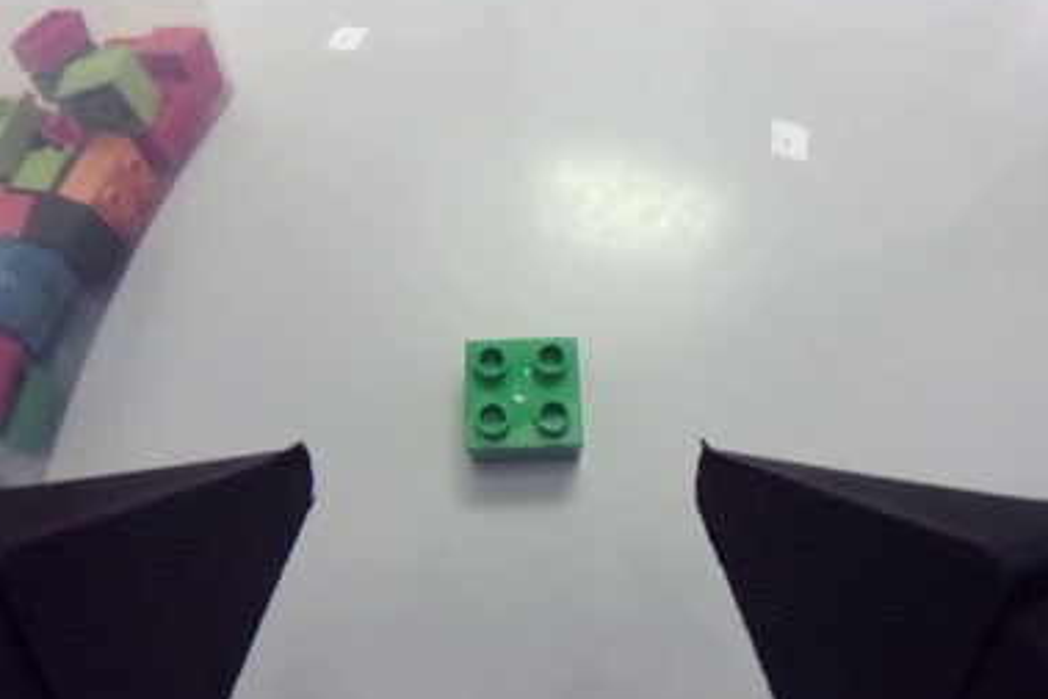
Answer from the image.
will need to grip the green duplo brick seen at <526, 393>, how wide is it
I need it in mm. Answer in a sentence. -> The green duplo brick seen at <526, 393> is roughly 31 millimeters across.
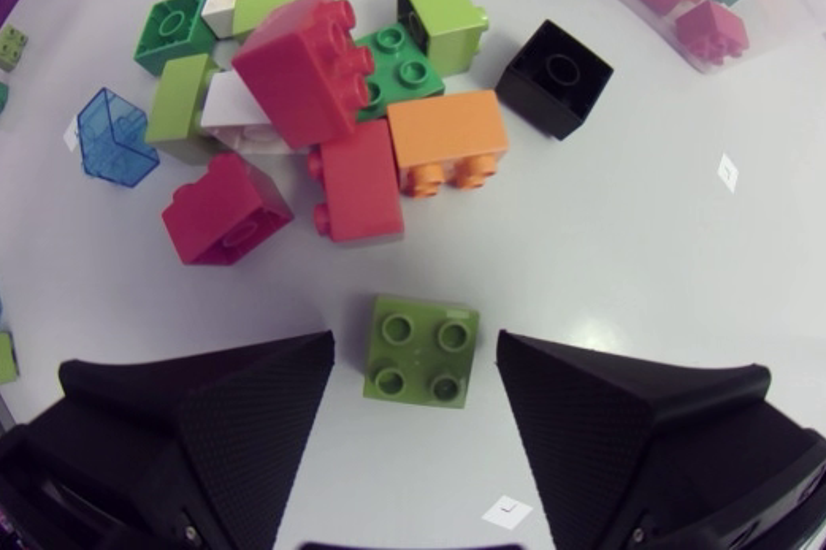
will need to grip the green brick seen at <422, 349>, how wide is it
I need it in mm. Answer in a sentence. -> The green brick seen at <422, 349> is roughly 31 millimeters across.
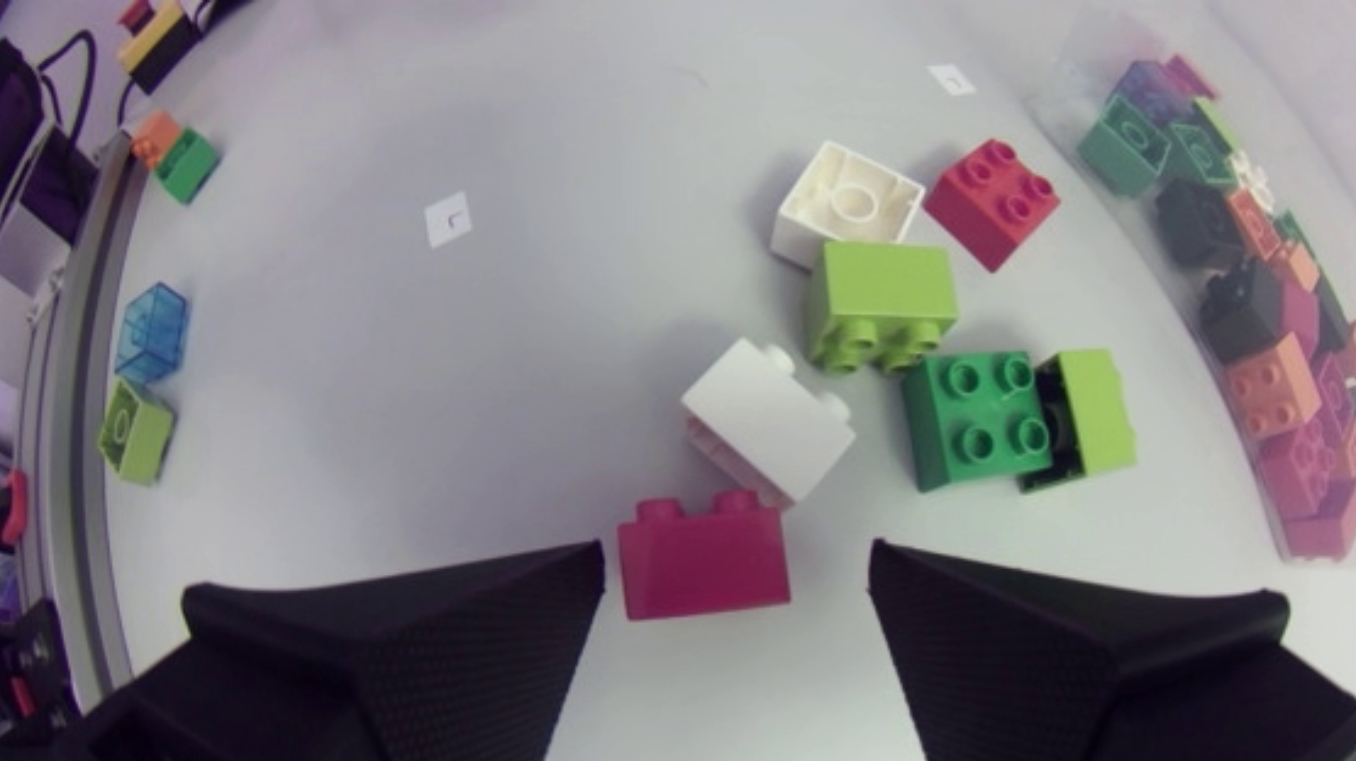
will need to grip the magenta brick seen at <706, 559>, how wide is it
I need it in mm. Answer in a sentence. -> The magenta brick seen at <706, 559> is roughly 19 millimeters across.
